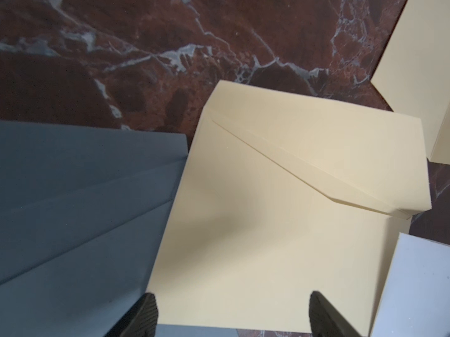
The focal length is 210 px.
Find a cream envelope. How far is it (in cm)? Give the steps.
Position in the image: (304, 188)
Endpoints: (274, 329), (315, 98)
Size in the image = √((315 − 274)² + (329 − 98)²) = 235 px
Physical size ≈ 15.0 cm
Depth = focal length × physical size / size in the image = 210 × 15.0 / 235 = 13.4 cm
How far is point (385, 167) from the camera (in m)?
0.178
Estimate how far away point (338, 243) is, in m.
0.161
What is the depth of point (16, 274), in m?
0.087
